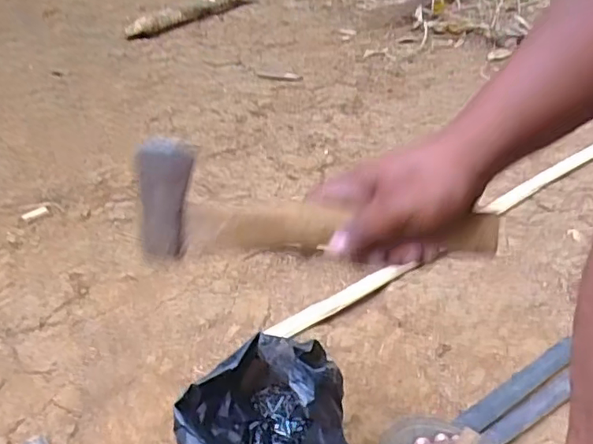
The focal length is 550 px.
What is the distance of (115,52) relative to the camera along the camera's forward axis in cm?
177.1

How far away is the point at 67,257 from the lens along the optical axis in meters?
0.911

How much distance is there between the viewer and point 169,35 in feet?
6.272

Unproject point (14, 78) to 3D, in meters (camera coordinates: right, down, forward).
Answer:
(-0.859, -0.438, 1.660)

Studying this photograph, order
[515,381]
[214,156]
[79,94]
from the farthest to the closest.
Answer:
[79,94] → [214,156] → [515,381]

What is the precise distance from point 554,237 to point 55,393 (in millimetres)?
794

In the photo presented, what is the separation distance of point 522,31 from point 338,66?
541mm

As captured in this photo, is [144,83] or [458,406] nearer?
[458,406]

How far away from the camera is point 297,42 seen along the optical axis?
1815mm

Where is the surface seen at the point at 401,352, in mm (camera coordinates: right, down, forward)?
(143, 178, 755)

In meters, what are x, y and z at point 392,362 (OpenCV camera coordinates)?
(0.128, 0.188, 0.742)

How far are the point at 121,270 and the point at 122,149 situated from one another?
44.7cm

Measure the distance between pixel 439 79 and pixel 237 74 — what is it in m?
0.578

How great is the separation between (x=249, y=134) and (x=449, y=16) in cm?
86.8

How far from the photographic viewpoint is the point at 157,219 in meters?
0.417

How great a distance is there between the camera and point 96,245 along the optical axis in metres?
0.937

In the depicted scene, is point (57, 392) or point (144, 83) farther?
point (144, 83)

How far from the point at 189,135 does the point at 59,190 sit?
32.8 centimetres

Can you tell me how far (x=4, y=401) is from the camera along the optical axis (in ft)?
2.304

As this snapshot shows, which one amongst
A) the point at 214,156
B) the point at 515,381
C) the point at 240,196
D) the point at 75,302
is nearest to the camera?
the point at 515,381

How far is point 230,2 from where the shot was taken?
2.091 meters

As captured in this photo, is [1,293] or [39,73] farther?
[39,73]

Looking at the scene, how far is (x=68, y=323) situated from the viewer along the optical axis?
804 mm
